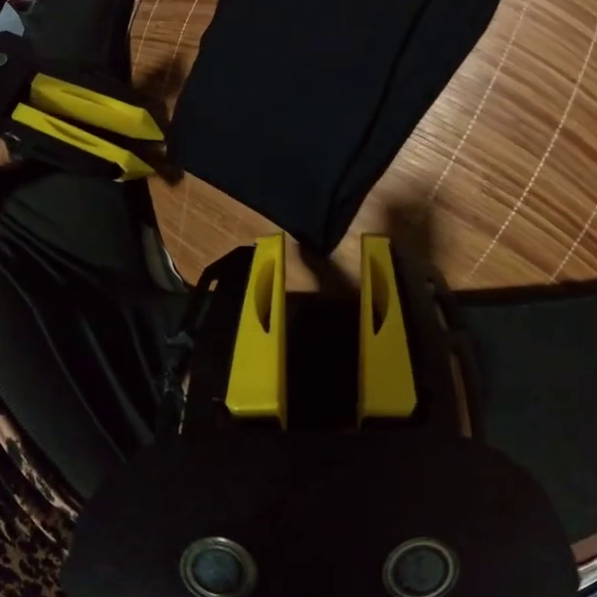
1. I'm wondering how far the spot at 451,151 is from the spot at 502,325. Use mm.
147 mm.
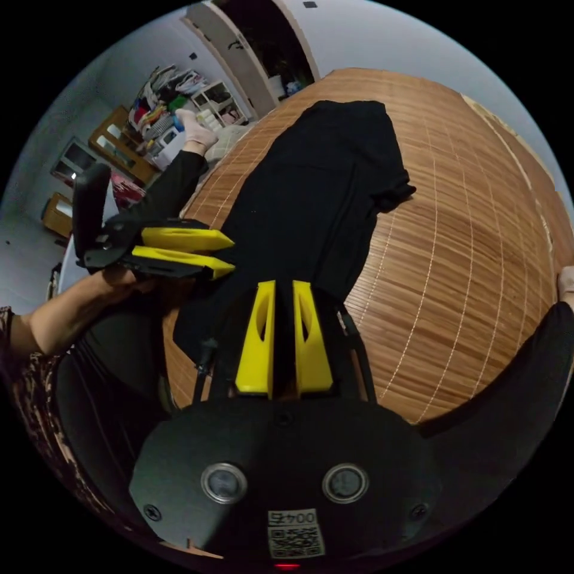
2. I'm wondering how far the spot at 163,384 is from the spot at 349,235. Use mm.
449 mm.
